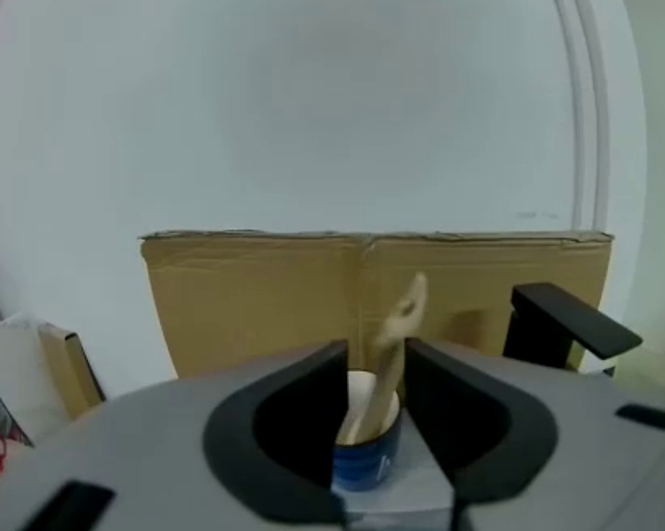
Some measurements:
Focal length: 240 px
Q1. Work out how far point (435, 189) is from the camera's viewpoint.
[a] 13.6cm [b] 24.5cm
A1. [b] 24.5cm

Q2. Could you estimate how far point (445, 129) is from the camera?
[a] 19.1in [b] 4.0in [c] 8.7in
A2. [c] 8.7in

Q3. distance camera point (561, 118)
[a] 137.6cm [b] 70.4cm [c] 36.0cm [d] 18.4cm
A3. [d] 18.4cm

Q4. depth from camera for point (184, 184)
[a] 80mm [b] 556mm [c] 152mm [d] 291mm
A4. [d] 291mm

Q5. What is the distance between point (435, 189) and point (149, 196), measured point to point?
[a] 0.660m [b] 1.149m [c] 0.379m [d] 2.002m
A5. [c] 0.379m

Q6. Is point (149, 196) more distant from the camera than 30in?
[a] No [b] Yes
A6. [a] No

